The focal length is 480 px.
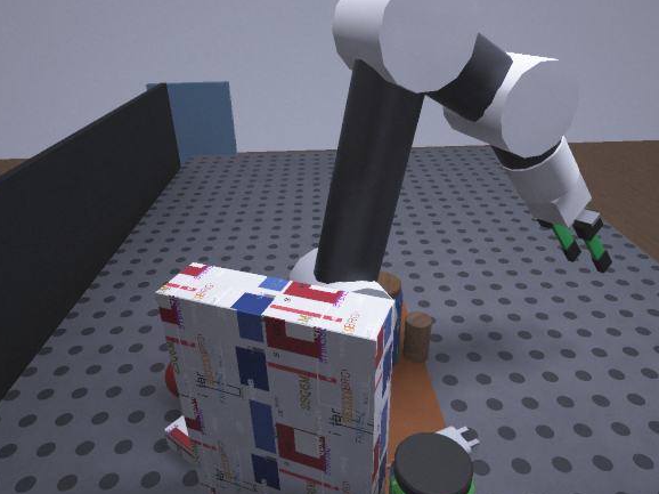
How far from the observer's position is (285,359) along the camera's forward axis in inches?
15.21

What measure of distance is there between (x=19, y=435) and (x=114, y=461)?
0.153 m

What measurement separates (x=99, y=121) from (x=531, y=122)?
1037 millimetres

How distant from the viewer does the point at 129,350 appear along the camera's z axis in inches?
31.60

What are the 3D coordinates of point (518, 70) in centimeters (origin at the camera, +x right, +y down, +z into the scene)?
(18.4, -17.2, 46.9)

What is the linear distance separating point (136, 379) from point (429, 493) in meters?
0.510

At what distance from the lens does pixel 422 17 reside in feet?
1.321

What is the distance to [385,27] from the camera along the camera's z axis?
1.296ft

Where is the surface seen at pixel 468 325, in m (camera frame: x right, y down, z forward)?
(0.243, 0.138, 0.841)

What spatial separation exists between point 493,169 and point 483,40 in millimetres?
1173

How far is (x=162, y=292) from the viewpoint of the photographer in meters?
0.406

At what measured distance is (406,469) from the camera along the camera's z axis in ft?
1.397

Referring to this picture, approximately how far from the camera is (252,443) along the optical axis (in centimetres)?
45.4

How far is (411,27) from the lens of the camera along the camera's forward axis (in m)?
0.403

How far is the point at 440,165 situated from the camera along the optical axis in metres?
1.613

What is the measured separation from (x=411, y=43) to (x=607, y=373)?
60.0 centimetres

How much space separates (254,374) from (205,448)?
140 mm

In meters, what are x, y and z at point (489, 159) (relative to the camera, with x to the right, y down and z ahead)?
(0.554, -0.303, 1.666)
